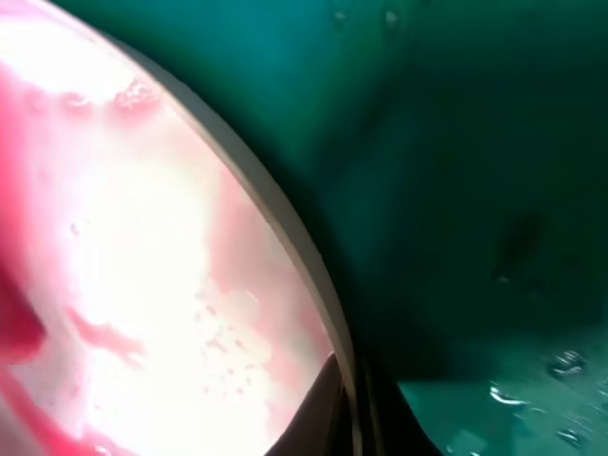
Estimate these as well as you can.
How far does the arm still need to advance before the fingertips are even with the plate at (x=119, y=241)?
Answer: 2.9 centimeters.
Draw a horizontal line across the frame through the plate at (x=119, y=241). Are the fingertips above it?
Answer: Nope.
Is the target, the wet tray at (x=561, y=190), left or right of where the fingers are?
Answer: Right.
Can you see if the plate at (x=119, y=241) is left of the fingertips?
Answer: Yep.
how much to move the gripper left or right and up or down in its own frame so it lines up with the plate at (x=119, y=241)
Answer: Left 6.5 centimeters; up 2.0 centimeters.
